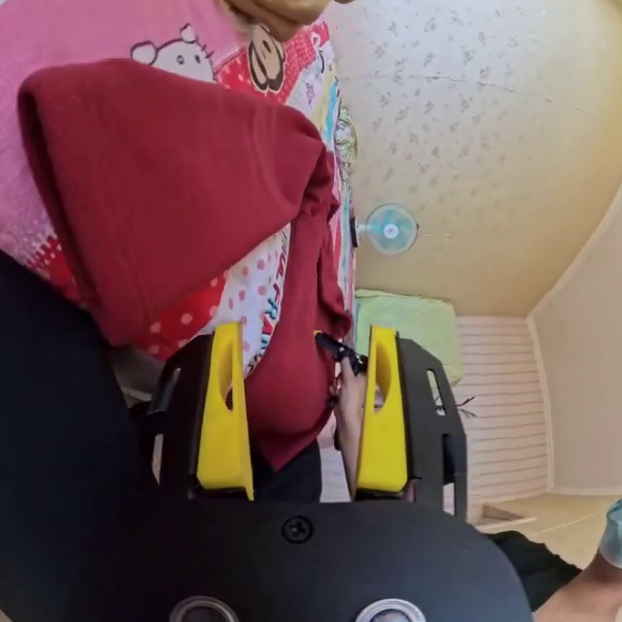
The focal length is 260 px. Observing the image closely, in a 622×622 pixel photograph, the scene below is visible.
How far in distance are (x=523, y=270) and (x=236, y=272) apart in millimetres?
2981

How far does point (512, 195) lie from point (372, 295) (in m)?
1.671

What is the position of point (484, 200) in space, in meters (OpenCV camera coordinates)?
(1.303, -0.853, 1.608)

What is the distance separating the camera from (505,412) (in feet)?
7.624

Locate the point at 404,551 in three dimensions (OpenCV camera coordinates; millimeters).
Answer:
(20, 51, 38)

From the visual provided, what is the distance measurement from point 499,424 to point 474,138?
110.09 inches

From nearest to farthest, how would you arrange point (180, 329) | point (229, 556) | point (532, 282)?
1. point (229, 556)
2. point (180, 329)
3. point (532, 282)

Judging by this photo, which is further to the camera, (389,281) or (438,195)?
(389,281)

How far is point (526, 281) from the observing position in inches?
88.27

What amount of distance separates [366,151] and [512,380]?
2.939m

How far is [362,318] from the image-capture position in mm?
2608

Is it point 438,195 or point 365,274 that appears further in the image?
point 365,274

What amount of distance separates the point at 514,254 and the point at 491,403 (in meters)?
1.641

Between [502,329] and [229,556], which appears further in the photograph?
[502,329]

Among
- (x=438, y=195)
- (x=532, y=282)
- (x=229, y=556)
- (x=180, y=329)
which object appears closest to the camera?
(x=229, y=556)

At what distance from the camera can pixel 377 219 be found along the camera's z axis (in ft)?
5.626

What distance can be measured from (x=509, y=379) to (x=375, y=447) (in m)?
3.476

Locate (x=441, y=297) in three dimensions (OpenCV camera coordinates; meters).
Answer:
(1.463, -0.169, 2.697)

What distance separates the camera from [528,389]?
240.9 cm

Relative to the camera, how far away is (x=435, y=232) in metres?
1.970

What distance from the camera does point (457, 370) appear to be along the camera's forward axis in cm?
234.0

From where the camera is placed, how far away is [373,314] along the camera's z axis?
262.9 cm

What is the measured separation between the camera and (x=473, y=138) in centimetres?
125.0
